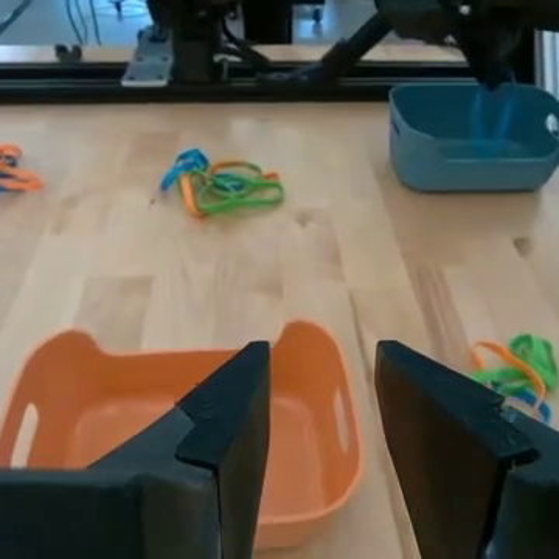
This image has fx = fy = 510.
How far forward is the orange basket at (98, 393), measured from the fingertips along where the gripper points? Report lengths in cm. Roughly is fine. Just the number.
14
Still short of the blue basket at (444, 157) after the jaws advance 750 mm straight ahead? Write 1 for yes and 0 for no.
0
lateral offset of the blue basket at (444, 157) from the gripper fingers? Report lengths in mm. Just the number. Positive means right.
+127
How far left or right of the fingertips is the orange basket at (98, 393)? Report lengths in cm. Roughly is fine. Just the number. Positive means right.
-11
